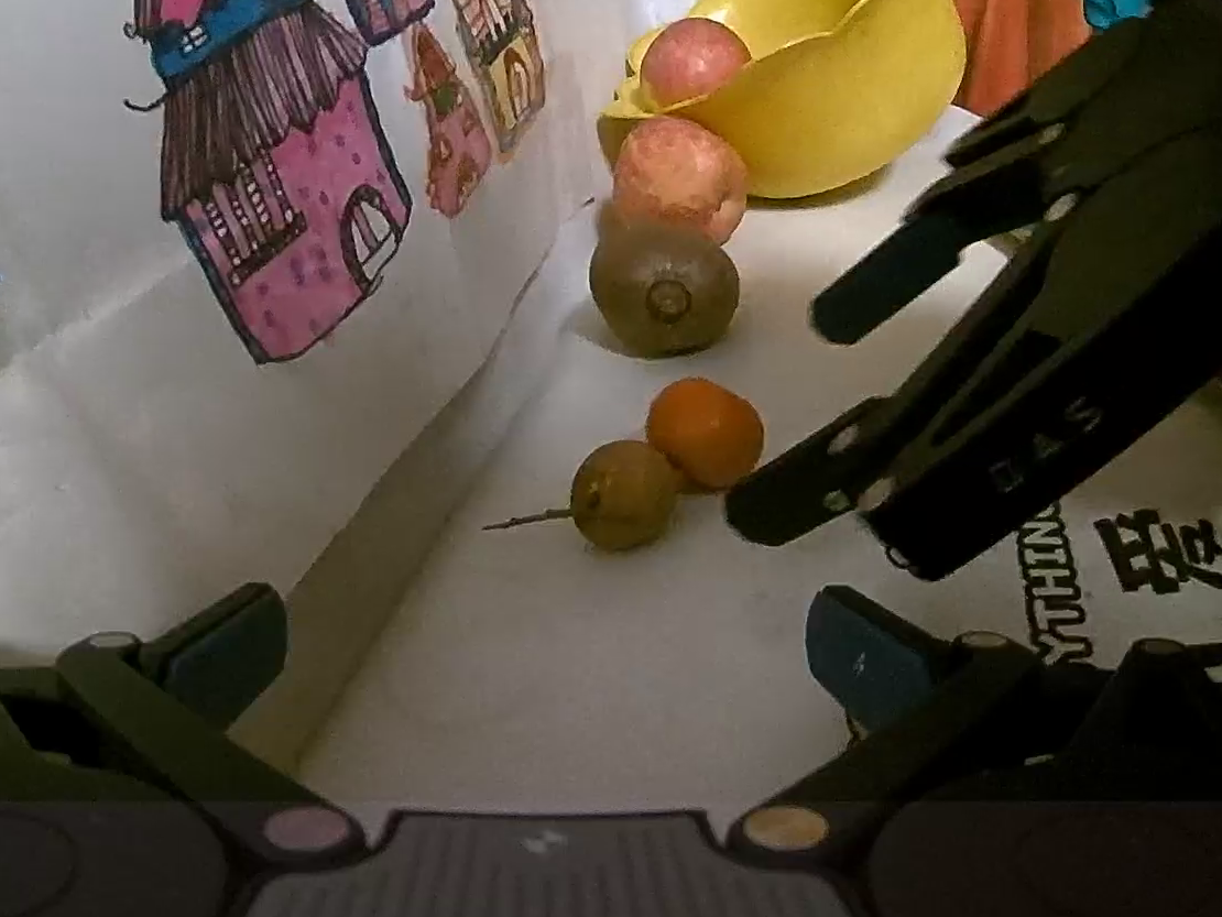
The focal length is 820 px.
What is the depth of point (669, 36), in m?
0.40
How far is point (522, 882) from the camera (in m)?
0.05
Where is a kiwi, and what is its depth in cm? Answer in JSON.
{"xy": [664, 288], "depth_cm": 28.1}
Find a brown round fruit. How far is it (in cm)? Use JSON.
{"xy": [622, 492], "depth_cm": 20.7}
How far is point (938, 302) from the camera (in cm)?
29.7
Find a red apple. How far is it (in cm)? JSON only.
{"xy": [677, 174], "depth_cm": 35.1}
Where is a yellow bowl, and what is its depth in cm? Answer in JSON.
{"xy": [848, 24], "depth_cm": 30.8}
